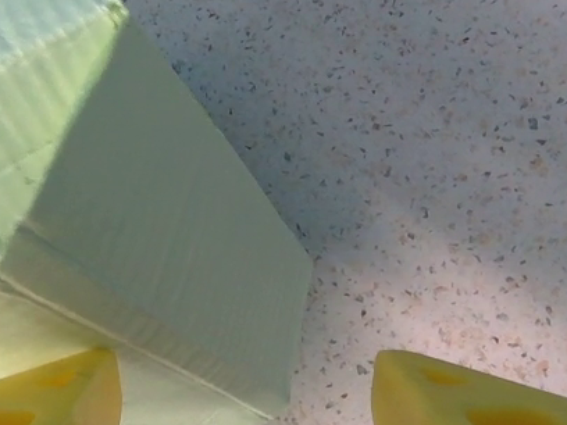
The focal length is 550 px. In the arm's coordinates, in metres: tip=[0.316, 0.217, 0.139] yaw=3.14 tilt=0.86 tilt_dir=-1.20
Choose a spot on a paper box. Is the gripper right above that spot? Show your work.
Paper box: pixel (143, 246)
Going straight down, the gripper lands at: (378, 366)
Offset right in the image ≈ -0.012 m
Offset up in the image ≈ 0.021 m
Image right, in the arm's axes = (cos(yaw), sin(yaw)) = (cos(3.14), sin(3.14)) = (-1.000, 0.002)
Image up, in the arm's axes = (-sin(yaw), cos(yaw)) = (-0.002, -1.000)
Move = offset right × image right + offset up × image up = -0.012 × (-1.000, 0.002) + 0.021 × (-0.002, -1.000) = (0.012, -0.021) m
Goal = tip + move = (0.316, 0.217) + (0.012, -0.021) = (0.328, 0.196) m
Distance to move = √(0.012² + (-0.021)²) = 0.024 m
Lined up (within 0.02 m)? 0.024 ≥ 0.02, so no
